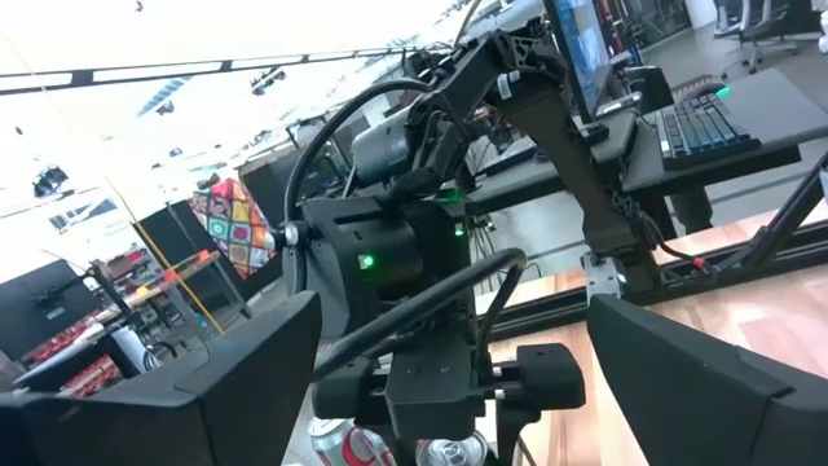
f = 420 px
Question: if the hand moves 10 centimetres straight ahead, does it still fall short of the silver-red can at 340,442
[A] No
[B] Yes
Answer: [B]

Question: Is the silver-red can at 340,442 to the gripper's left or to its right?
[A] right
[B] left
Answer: [B]

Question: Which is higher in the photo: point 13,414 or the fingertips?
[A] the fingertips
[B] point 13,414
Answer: [A]

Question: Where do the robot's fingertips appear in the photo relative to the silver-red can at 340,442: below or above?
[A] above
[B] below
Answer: [A]

